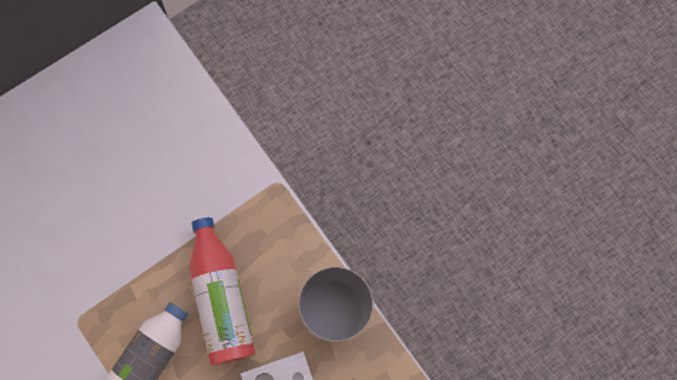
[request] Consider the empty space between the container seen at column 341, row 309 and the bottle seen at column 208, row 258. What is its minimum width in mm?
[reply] 69 mm.
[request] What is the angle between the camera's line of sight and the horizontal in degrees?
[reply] 74°.
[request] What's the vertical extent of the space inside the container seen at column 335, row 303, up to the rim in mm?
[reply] 97 mm.
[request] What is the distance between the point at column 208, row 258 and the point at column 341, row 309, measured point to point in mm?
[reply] 196 mm.
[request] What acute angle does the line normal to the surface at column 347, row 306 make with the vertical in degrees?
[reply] 0°.
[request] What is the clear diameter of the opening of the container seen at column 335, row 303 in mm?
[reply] 90 mm.
